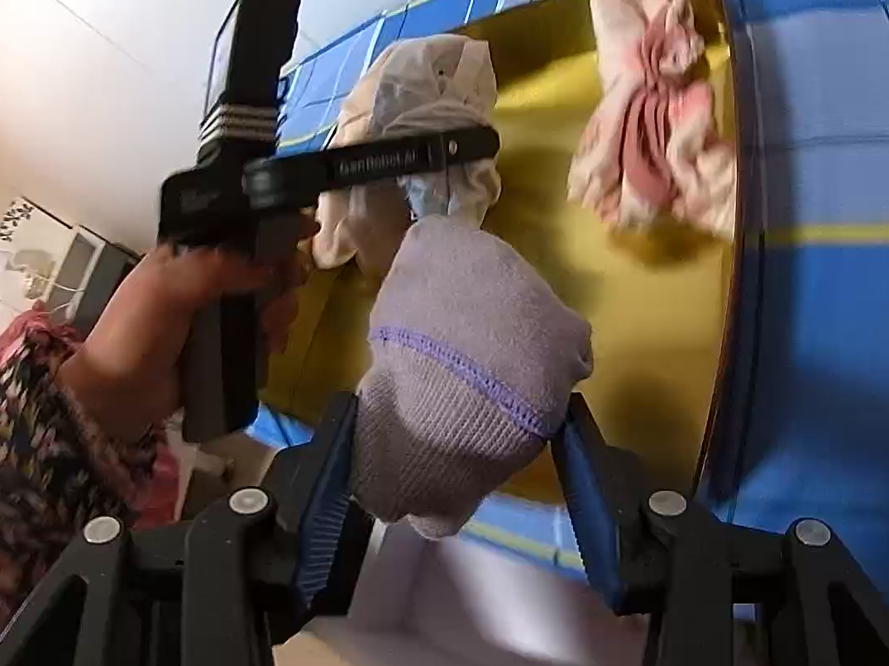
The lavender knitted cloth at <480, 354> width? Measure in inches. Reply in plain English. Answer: The span of the lavender knitted cloth at <480, 354> from edge to edge is 1.8 inches.
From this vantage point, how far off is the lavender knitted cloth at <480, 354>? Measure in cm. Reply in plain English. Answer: The lavender knitted cloth at <480, 354> appears at a camera distance of 11.0 centimeters.
